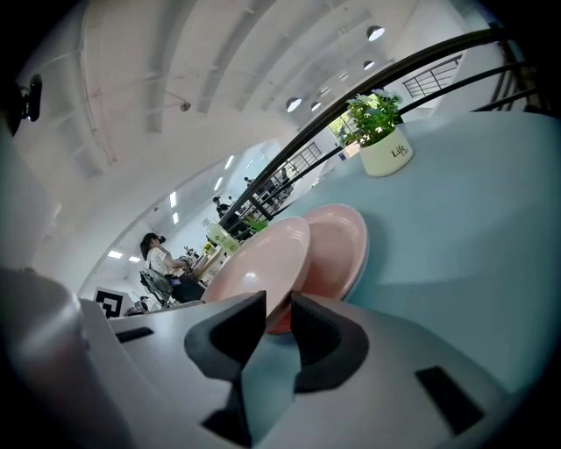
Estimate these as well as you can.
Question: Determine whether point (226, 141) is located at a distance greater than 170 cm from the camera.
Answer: yes

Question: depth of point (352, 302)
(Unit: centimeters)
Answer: 12.6 cm

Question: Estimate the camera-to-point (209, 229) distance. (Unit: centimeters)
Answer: 45.2 cm

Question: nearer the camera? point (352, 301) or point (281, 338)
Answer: point (352, 301)

